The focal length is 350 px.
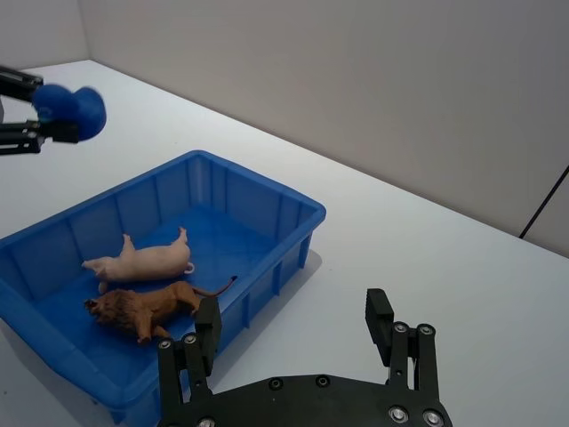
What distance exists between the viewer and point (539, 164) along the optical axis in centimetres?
41.5

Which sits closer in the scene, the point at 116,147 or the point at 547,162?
the point at 547,162

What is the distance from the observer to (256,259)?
376 mm

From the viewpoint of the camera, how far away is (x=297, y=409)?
10.5cm

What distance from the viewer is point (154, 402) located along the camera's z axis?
22.2 cm

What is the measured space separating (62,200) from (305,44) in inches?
15.55

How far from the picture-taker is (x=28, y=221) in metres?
0.390

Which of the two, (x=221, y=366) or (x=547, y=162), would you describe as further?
(x=547, y=162)

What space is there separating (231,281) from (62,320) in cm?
14.8

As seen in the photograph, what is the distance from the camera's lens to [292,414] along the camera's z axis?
0.104m

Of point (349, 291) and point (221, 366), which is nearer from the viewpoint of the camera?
point (221, 366)

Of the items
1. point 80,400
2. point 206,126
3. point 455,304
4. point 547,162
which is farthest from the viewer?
point 206,126

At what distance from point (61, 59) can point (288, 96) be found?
58.2 cm

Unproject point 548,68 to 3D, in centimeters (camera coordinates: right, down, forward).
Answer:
(28.5, -15.6, 37.1)

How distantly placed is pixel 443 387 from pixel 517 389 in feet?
0.213

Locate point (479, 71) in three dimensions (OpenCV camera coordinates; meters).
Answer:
(0.232, -0.167, 0.408)

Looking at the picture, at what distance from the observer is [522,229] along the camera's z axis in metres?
0.459

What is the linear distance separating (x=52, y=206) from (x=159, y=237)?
0.148 m

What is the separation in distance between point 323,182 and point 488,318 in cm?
26.9

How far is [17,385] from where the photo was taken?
255 millimetres

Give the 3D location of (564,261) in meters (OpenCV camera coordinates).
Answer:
(0.347, 0.058, 0.427)

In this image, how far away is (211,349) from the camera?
14.7 centimetres

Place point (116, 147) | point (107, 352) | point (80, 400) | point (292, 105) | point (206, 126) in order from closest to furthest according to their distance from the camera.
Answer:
1. point (80, 400)
2. point (107, 352)
3. point (116, 147)
4. point (292, 105)
5. point (206, 126)
